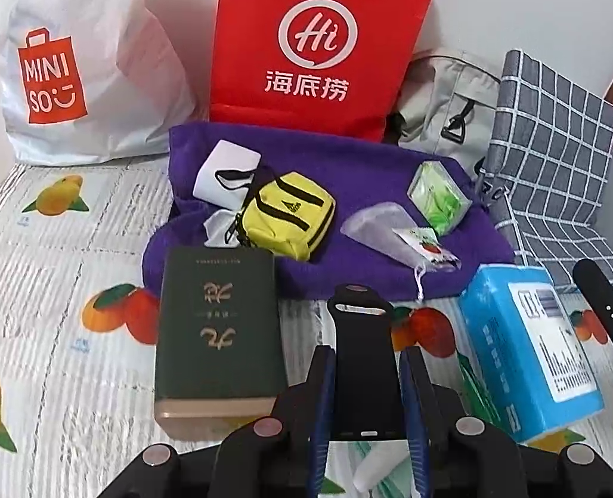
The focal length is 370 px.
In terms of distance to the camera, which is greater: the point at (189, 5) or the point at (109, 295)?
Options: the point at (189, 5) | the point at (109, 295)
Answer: the point at (189, 5)
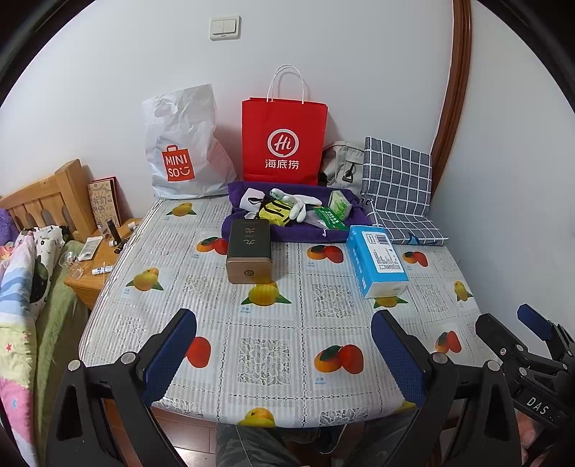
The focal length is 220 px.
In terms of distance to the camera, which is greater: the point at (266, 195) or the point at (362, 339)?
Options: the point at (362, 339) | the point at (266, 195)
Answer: the point at (266, 195)
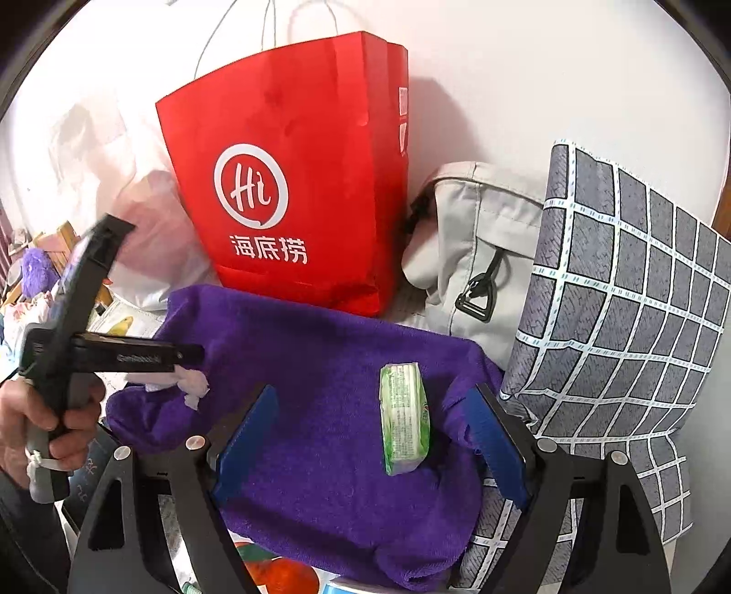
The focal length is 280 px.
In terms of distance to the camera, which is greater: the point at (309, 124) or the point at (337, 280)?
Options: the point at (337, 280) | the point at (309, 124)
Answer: the point at (337, 280)
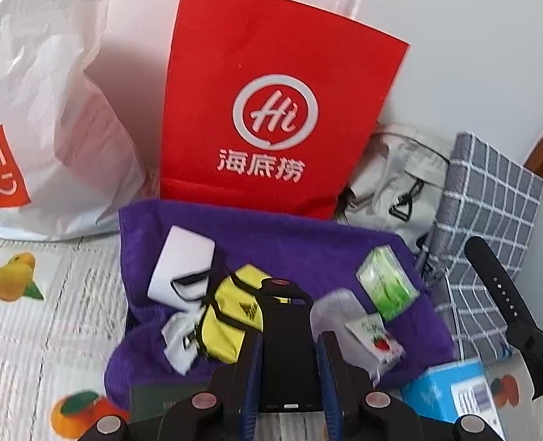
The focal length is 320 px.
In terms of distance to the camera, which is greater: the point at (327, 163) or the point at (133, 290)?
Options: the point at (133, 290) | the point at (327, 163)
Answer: the point at (327, 163)
